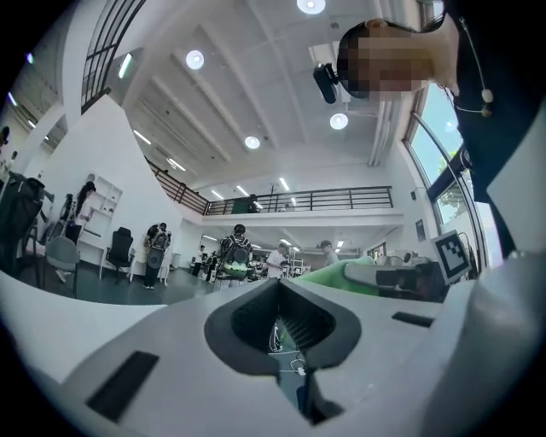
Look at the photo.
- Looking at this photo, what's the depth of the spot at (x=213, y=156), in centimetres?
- 490.8 cm
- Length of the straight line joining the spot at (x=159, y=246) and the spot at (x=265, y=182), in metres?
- 3.926 m
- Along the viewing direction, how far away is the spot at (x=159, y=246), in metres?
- 2.190 m
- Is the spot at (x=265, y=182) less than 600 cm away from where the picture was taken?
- yep
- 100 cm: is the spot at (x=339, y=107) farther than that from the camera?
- yep
